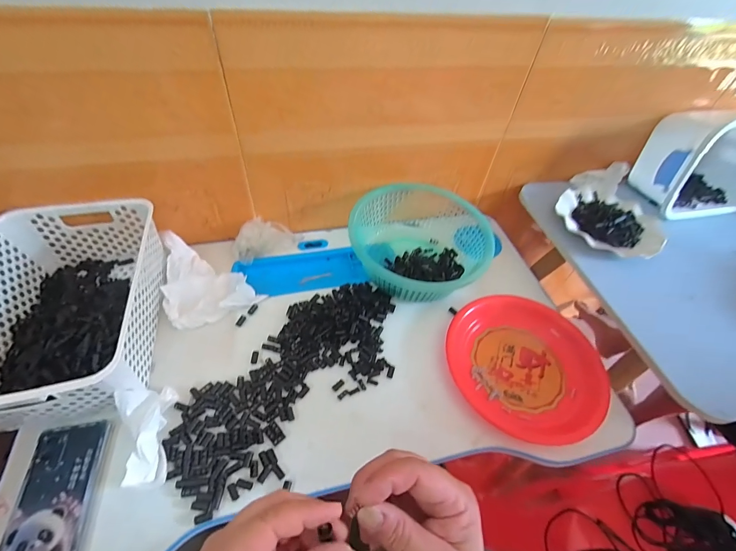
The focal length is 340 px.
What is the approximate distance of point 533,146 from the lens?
686mm

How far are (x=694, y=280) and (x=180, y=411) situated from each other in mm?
1023

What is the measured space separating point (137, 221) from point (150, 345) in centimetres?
21.8

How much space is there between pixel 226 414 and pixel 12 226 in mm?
428

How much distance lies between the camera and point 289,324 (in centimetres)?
53.6

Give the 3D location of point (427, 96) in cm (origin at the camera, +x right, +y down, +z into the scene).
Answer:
(9.3, -28.1, 53.7)

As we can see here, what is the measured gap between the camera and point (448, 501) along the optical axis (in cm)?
21.8

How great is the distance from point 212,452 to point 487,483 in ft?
2.755

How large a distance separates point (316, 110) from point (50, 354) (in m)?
0.499

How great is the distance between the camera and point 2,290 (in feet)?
1.581

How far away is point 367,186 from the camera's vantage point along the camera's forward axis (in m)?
0.634

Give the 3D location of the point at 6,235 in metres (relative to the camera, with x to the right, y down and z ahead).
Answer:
(-0.531, -0.060, 0.502)

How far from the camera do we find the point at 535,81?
0.579 metres

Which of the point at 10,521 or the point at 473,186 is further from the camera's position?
the point at 473,186

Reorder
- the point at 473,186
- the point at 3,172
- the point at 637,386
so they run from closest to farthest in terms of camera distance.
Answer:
the point at 3,172 < the point at 473,186 < the point at 637,386

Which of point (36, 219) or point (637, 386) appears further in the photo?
point (637, 386)

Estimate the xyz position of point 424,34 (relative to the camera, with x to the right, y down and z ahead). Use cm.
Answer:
(8.0, -34.0, 48.0)

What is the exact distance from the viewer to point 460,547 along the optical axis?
0.684ft

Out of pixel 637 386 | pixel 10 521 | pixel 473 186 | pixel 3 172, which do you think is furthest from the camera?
pixel 637 386

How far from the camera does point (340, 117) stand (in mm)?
549

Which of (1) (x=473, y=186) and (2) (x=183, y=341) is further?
(1) (x=473, y=186)

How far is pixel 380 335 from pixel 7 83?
1.895 feet

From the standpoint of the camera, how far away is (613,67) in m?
0.600
